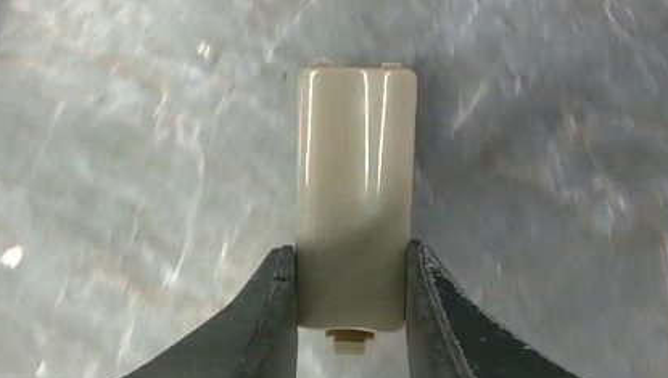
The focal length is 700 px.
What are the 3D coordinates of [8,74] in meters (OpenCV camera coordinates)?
(-0.075, -0.027, 0.163)

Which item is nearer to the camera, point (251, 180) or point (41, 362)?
point (251, 180)

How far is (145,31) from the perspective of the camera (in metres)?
0.157

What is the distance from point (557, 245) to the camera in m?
0.163

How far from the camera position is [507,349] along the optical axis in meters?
0.088

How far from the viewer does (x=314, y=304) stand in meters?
0.145

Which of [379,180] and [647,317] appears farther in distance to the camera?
[647,317]

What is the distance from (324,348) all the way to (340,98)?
0.233 ft

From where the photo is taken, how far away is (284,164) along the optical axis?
6.44 inches

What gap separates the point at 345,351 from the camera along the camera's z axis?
6.01 inches

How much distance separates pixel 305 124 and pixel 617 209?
0.252 ft

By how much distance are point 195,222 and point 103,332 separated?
0.040m

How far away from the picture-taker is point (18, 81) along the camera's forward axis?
0.164 m

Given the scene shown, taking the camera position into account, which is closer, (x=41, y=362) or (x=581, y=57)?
(x=581, y=57)

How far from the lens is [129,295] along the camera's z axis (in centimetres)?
17.7

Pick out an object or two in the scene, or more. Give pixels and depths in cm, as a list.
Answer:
- cream plate (358,179): 13.9 cm

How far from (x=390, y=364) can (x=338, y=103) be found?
74 mm

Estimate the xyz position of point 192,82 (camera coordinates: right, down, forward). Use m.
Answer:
(-0.032, -0.024, 0.160)
